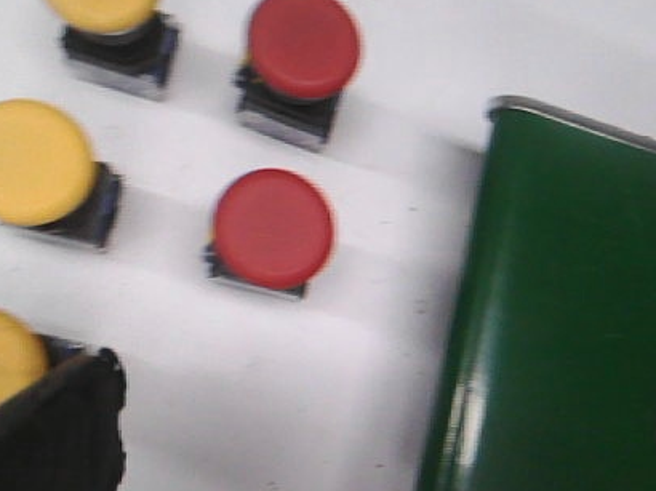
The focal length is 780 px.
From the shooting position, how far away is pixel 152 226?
313 mm

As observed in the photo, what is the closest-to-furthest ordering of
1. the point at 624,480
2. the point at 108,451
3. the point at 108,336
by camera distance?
the point at 108,451 < the point at 624,480 < the point at 108,336

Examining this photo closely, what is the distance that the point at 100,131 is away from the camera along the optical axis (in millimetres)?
316

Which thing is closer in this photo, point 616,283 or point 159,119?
point 616,283

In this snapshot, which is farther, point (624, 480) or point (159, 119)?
point (159, 119)

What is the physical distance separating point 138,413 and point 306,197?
4.47 inches

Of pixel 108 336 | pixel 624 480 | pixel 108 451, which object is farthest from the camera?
pixel 108 336

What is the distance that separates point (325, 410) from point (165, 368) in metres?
0.063

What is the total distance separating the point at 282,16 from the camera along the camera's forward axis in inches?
10.10

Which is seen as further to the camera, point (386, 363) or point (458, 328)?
point (386, 363)

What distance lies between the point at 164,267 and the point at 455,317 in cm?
11.8

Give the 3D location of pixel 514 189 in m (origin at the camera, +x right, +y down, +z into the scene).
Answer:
(0.064, -0.019, 0.264)

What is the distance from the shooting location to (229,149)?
32.2 cm

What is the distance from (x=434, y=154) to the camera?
333 millimetres

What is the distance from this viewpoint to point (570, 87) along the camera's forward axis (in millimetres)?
347

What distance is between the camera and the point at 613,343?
10.23 inches

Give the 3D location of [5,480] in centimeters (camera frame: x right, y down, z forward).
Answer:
(-3.0, 2.2, 7.8)

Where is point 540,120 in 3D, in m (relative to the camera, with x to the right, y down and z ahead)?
(0.074, -0.044, 0.267)

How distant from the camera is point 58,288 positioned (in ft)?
1.001

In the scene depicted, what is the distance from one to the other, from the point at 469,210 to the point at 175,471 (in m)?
0.155

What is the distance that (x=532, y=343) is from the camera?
25.6 cm

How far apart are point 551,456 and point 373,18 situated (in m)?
0.197
